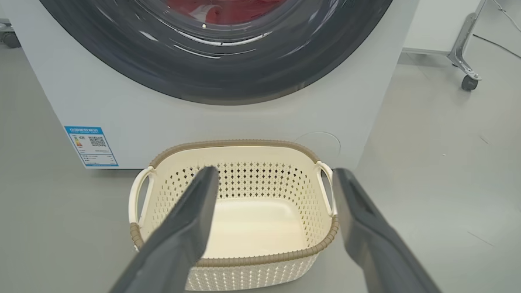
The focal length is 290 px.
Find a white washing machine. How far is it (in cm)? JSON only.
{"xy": [208, 33], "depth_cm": 42.2}
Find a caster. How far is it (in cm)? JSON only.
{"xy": [468, 82], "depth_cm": 104.9}
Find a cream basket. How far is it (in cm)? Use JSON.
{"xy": [276, 226], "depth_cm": 55.7}
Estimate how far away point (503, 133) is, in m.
0.882
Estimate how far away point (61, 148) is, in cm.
65.0
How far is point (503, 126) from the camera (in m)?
0.911
